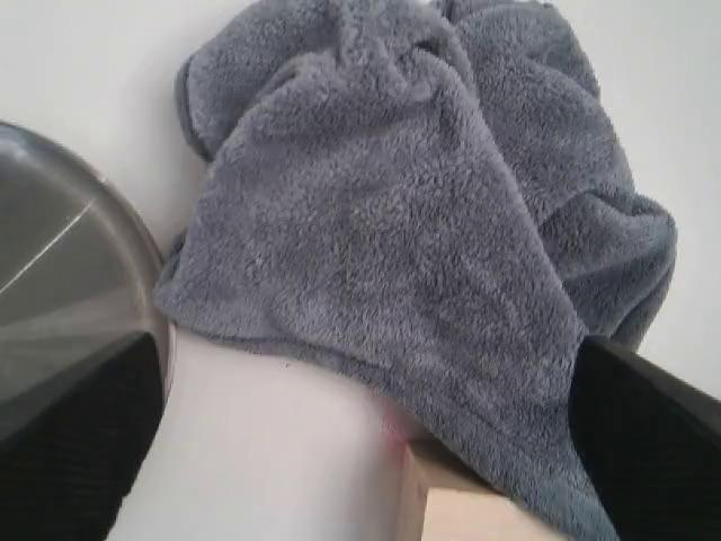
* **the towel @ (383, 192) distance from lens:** 0.236 meters.
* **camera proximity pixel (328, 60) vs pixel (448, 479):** Pixel (328, 60).
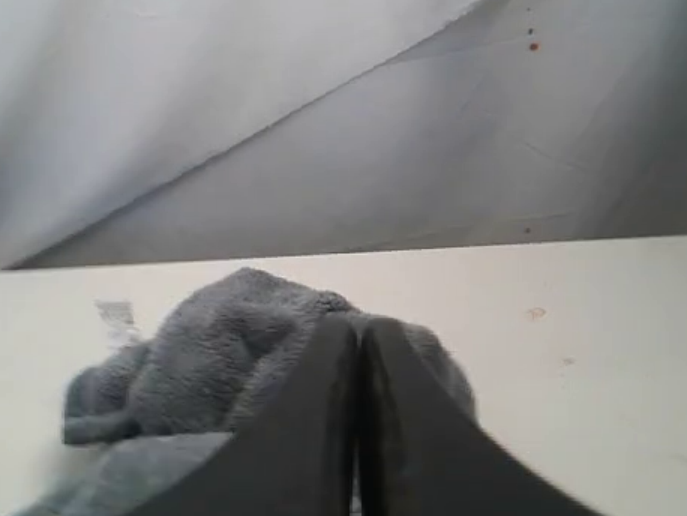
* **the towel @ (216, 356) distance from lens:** 0.439 meters.
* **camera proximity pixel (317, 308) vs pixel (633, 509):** Pixel (633, 509).
